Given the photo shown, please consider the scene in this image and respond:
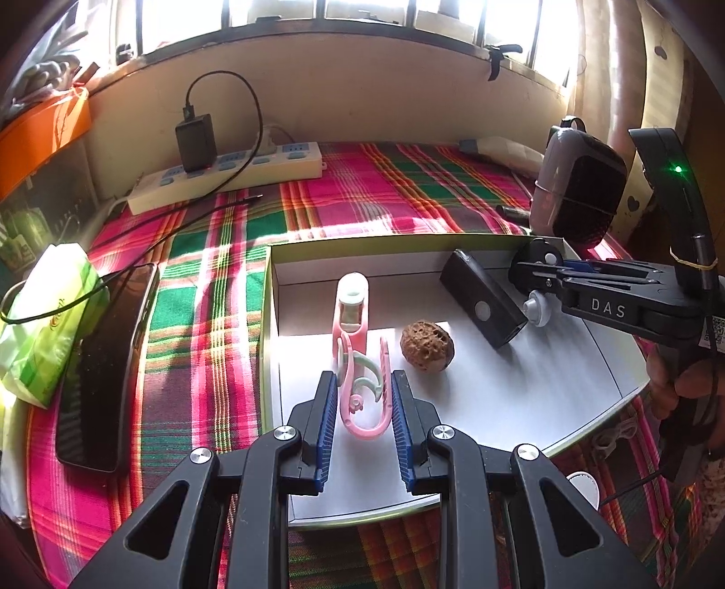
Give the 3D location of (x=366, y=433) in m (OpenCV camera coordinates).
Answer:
(0.002, 0.052, 0.108)

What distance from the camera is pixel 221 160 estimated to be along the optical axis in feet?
0.934

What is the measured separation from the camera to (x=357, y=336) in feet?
0.451

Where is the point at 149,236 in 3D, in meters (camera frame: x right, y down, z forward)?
(-0.222, -0.075, 0.222)

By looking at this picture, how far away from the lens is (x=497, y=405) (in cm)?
13.8

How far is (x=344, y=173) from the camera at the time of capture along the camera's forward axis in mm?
313

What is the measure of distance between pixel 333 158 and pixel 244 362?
315 millimetres

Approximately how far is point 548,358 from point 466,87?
1.522 feet

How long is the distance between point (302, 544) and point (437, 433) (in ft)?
0.278

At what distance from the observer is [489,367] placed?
0.505 ft

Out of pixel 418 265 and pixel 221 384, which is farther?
pixel 418 265

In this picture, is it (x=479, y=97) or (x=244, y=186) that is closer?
(x=244, y=186)

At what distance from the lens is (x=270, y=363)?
0.404 ft

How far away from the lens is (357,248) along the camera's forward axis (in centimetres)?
17.1

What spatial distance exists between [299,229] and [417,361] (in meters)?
0.152

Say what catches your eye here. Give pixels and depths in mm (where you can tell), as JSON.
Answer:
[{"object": "walnut", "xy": [426, 345], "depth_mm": 134}, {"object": "white tray", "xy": [521, 399], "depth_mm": 140}, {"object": "small white knob", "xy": [537, 311], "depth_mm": 163}, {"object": "white power strip", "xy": [227, 175], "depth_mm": 265}, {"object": "green tissue pack", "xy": [52, 322]}, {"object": "black phone", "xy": [107, 363]}]

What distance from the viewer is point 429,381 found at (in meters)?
0.146

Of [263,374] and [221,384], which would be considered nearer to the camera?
[263,374]
